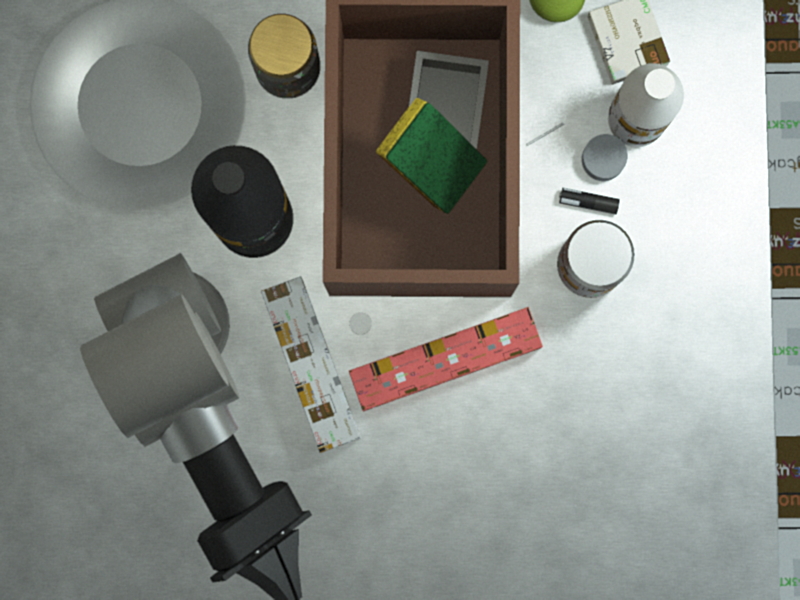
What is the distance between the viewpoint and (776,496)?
216.4 centimetres

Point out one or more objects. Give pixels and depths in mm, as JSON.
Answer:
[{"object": "bottle", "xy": [242, 201], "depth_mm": 1914}, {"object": "box", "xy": [445, 359], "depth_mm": 2138}]

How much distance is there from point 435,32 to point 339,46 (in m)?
0.14

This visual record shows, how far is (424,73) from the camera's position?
86.51 inches

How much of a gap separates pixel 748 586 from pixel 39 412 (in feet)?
2.61

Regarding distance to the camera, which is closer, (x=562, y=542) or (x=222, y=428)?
(x=222, y=428)

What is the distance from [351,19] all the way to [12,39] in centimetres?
39.3

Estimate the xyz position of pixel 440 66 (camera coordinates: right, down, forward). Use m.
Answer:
(0.045, -0.257, 2.185)

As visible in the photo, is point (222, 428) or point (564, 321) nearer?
point (222, 428)

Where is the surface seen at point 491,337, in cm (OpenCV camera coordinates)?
(9.9, 4.0, 214.0)

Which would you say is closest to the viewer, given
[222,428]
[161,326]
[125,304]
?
[161,326]

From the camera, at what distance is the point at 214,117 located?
2.19 meters

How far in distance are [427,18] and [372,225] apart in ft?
0.79

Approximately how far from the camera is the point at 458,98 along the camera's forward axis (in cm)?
219.5

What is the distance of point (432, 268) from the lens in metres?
2.18

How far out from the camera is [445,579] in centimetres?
215.7

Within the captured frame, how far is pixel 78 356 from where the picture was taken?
2.18 metres

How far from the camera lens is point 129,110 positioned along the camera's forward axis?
219.8 centimetres
